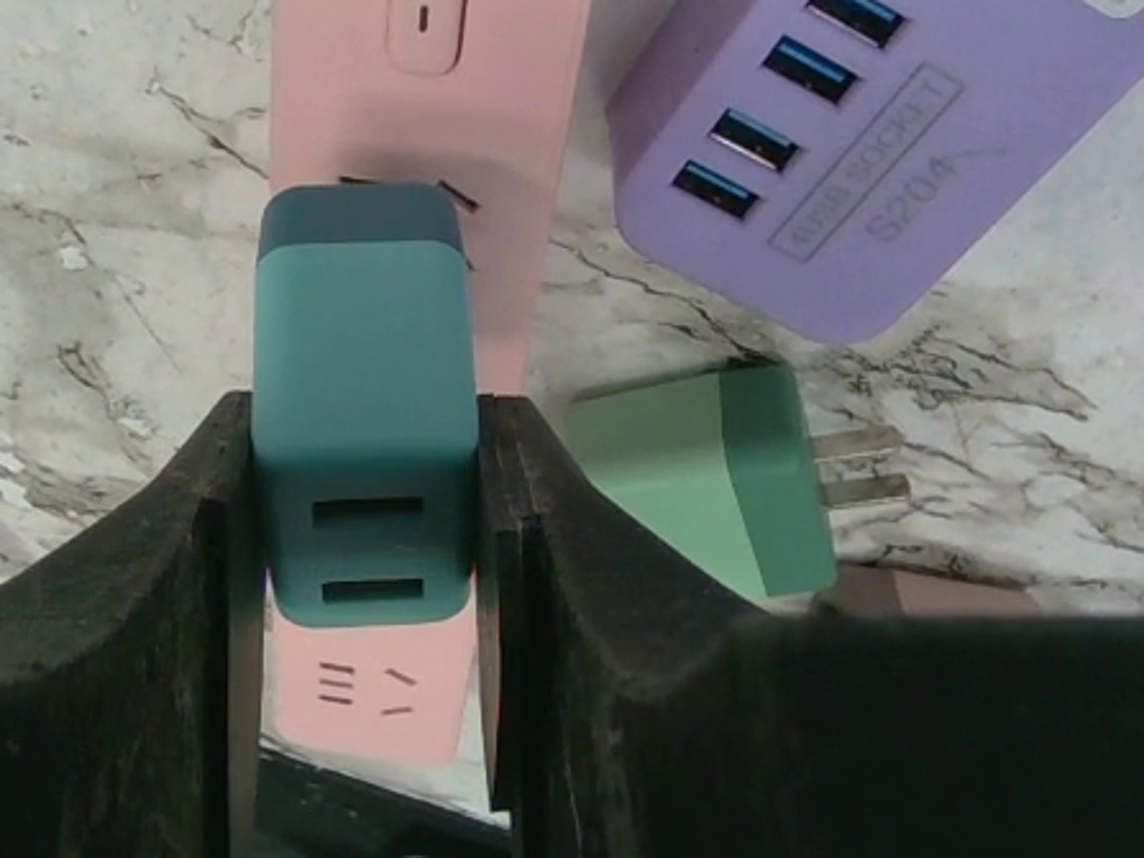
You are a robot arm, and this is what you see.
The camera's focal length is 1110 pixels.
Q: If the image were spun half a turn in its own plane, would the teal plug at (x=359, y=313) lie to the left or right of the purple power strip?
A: Right.
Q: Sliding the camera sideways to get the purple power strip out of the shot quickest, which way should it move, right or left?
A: Left.
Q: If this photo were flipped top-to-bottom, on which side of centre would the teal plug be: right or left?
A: Left.
